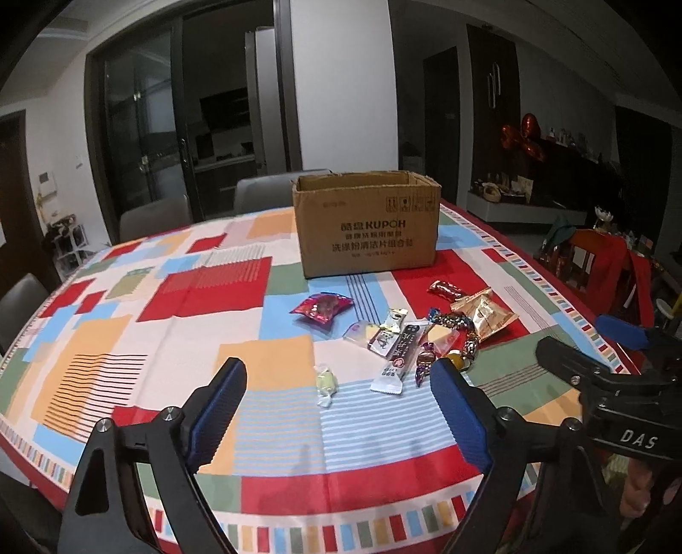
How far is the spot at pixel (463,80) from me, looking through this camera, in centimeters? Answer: It's about 183.8 centimeters away.
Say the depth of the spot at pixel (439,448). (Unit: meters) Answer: About 0.194 meters.
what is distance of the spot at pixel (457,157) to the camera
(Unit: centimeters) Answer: It's roughly 248.2 centimeters from the lens.
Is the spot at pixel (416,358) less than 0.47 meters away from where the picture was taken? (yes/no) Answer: yes
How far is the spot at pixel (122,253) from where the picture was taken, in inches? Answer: 27.1 inches, roughly.
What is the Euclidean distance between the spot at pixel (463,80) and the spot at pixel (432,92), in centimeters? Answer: 83.0 centimeters or so.
